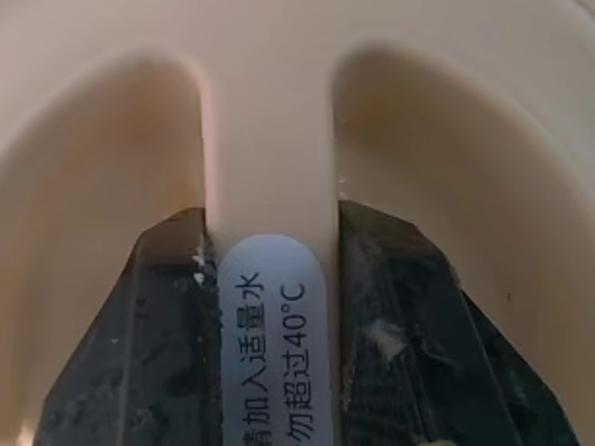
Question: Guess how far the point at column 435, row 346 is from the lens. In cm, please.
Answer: 7.1

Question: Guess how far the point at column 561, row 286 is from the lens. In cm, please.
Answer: 10.3

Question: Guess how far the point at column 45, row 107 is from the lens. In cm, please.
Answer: 9.7

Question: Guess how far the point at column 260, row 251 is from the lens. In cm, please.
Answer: 9.0

